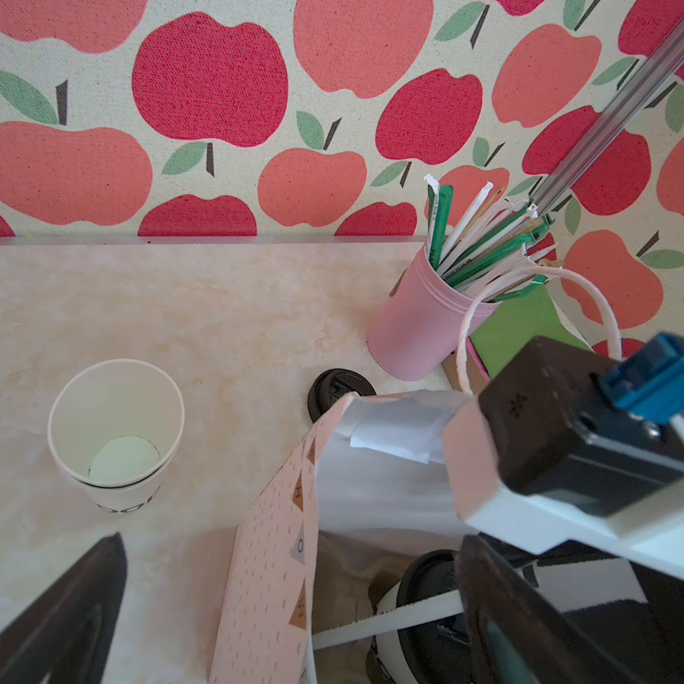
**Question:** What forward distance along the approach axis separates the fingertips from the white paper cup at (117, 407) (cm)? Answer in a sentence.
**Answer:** To be level with the white paper cup at (117, 407), the gripper must still advance 20.3 centimetres.

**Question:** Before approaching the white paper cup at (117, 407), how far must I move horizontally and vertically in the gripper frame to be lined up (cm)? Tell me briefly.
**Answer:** Move the gripper 14.7 centimetres left and 11.0 centimetres down.

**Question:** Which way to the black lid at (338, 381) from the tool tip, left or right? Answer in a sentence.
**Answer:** The black lid at (338, 381) is positioned to the gripper's right.

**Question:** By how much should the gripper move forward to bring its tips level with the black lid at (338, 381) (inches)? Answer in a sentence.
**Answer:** The approach-axis offset between the TCP and the black lid at (338, 381) is 13.0 inches.

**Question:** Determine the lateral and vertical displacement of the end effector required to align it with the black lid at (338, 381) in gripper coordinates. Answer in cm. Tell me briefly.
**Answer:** The gripper should go 5.8 centimetres right and 16.9 centimetres down.

